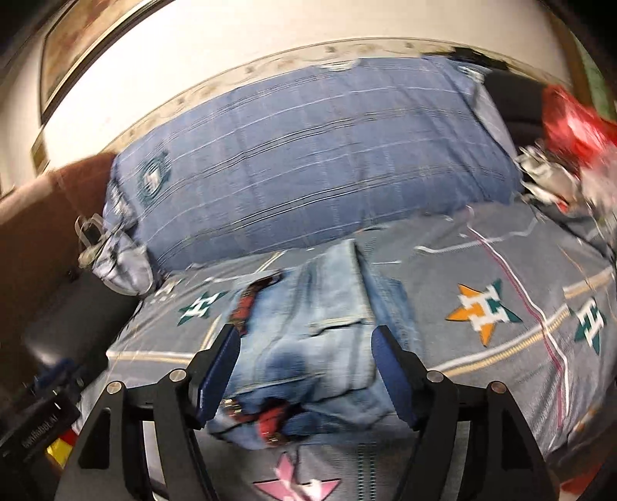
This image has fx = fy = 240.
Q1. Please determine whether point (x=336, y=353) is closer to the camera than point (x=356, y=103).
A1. yes

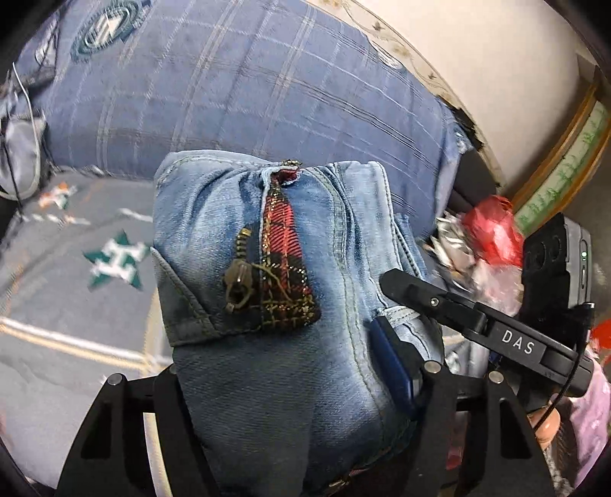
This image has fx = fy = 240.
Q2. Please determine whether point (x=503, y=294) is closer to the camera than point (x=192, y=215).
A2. no

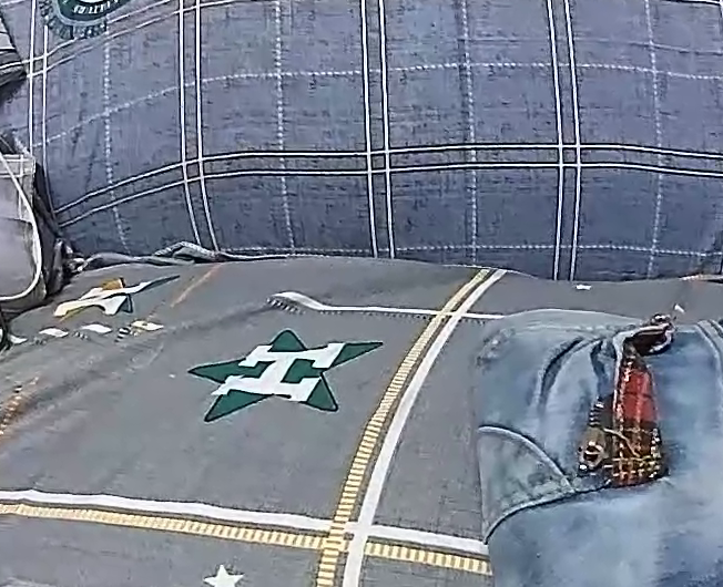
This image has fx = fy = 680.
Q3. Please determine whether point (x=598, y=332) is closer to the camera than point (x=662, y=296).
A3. yes

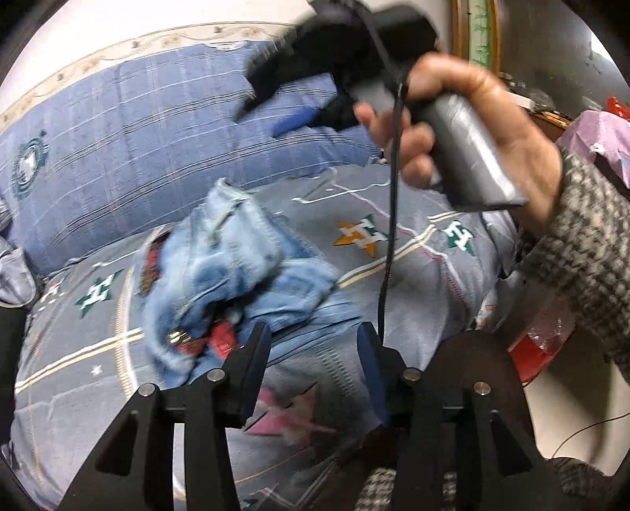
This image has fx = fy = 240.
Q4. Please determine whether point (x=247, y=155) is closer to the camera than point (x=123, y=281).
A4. no

